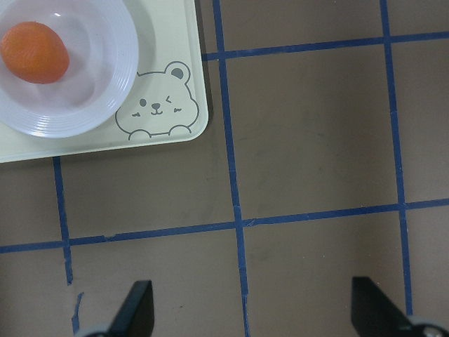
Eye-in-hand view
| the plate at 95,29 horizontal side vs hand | left |
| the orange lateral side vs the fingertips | left |
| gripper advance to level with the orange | 24.1 centimetres |
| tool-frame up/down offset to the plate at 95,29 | up by 21.5 centimetres |
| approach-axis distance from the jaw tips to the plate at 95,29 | 31.2 centimetres |
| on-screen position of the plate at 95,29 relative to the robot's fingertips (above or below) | above |
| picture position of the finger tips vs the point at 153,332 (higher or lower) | higher |
